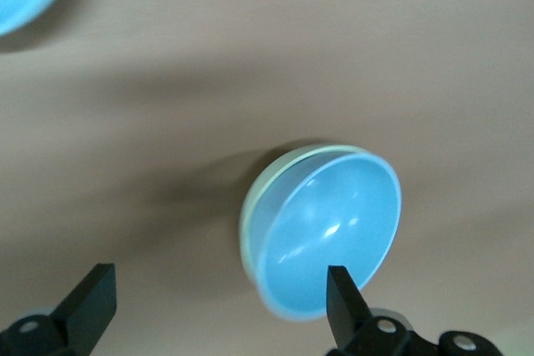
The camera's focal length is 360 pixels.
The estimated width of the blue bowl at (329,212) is 5.4in.
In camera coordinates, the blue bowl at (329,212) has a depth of 12.6in.
